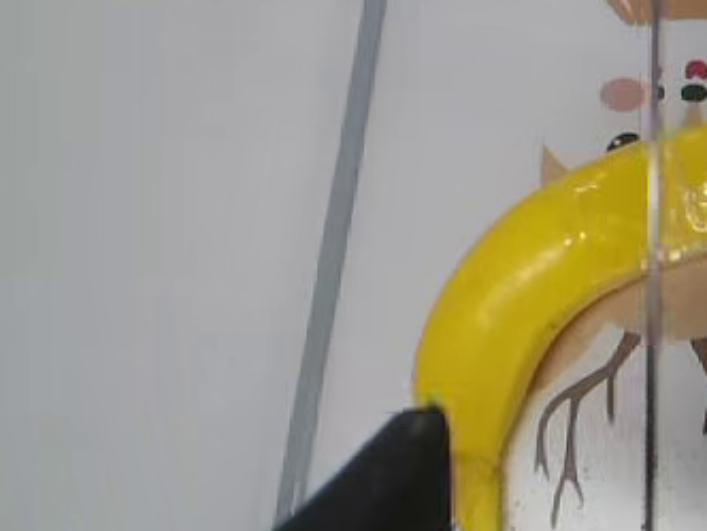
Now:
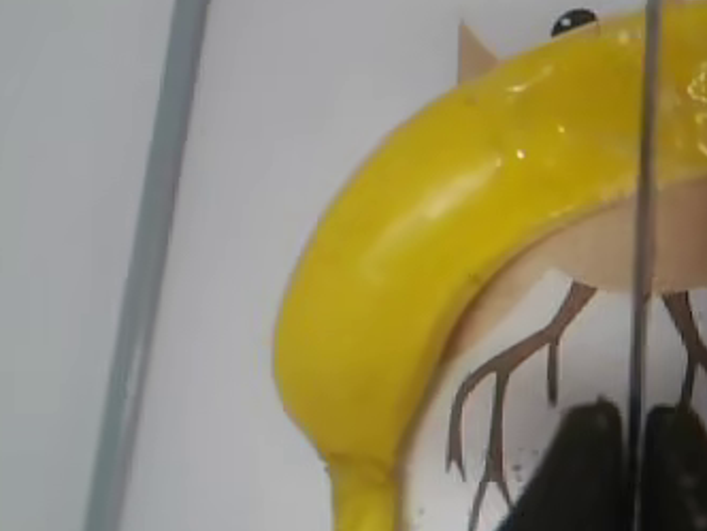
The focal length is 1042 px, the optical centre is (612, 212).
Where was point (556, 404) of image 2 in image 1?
[613, 422]
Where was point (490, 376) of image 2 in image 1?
[566, 401]
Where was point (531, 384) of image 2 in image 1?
[595, 408]
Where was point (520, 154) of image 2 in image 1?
[583, 235]
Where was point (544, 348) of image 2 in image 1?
[604, 381]
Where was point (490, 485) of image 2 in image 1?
[567, 482]
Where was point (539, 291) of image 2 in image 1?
[600, 338]
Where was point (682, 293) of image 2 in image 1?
[705, 338]
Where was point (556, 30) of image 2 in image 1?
[610, 148]
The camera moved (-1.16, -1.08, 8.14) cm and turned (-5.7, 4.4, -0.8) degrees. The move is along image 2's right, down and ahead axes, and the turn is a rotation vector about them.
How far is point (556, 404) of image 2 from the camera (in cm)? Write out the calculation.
Match in image 1: (613, 422)
Lens distortion: small
Corrected for the turn = (613, 422) rotated by (5.7, -4.4, 0.8) degrees = (531, 316)
Disparity in y = 316 - 404 = -88 px
Pixels from centre = 316 - 212 = 104 px
Depth = (focal length * move down - pixels from centre * move ahead) / disparity = (1042 * (-1.08) - 104 * 8.14) / (-88) = (-1125.36 - 846.56) / (-88) = -1971.92 / (-88) = 22.4 cm
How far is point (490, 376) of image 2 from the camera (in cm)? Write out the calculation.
Match in image 1: (566, 401)
Lens distortion: small
Corrected for the turn = (566, 401) rotated by (5.7, -4.4, 0.8) degrees = (485, 295)
Disparity in y = 295 - 376 = -81 px
Pixels from centre = 295 - 212 = 83 px
Depth = (focal length * move down - pixels from centre * move ahead) / disparity = (1042 * (-1.08) - 83 * 8.14) / (-81) = (-1125.36 - 675.62) / (-81) = -1800.98 / (-81) = 22.2 cm
